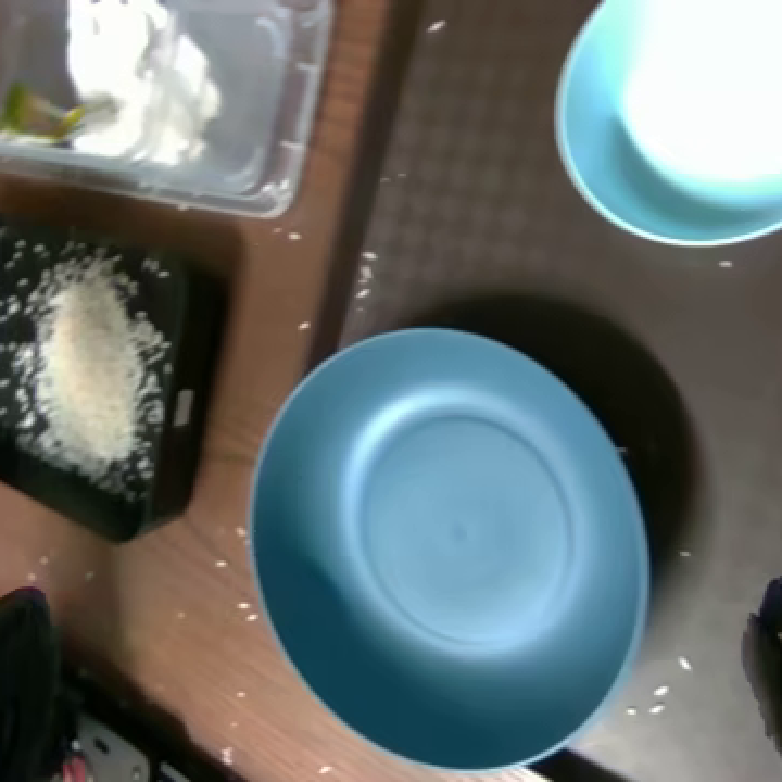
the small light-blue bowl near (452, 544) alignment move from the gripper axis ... 31 millimetres right, 157 millimetres down.
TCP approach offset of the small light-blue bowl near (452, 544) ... 231 millimetres.
